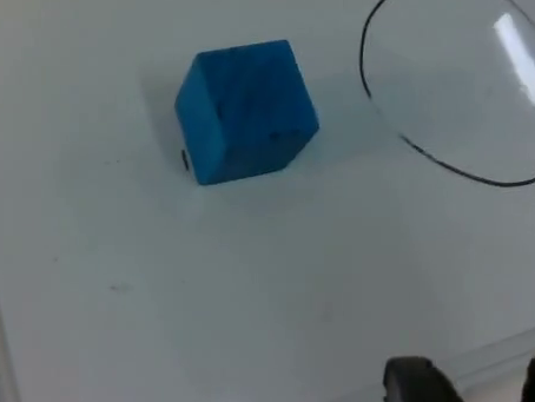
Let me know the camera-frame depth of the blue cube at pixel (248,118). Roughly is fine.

around 33 cm

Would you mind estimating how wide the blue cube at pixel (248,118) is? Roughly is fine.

around 7 cm

